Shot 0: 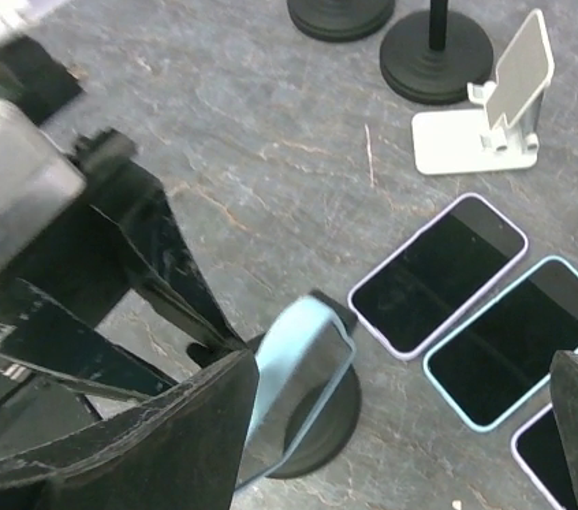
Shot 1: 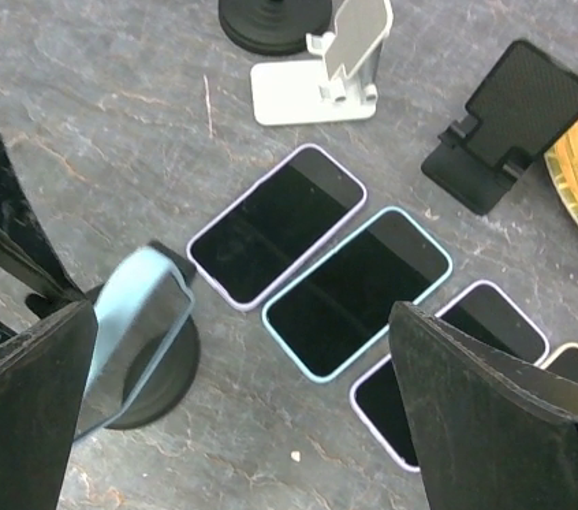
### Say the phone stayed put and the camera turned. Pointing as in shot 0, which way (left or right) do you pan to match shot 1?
Right.

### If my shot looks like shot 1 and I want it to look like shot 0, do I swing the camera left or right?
Left.

